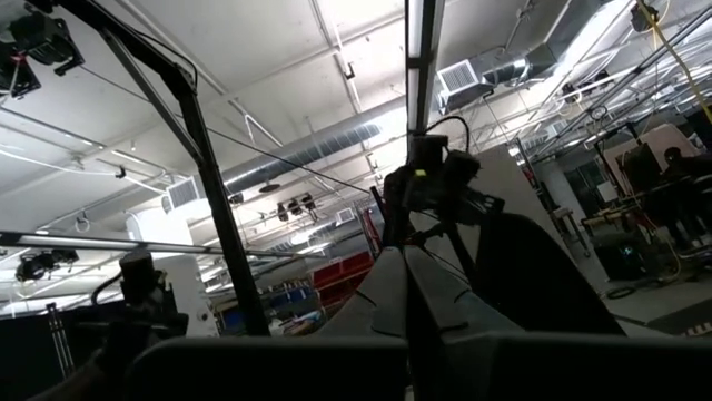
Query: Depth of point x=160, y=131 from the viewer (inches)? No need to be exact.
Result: 129
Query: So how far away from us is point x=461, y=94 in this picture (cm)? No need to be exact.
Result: 391
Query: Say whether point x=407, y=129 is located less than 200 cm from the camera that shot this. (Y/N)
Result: N
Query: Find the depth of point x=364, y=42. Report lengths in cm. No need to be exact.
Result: 319
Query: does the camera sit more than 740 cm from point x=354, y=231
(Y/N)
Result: N
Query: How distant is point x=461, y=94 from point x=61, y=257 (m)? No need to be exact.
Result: 5.18
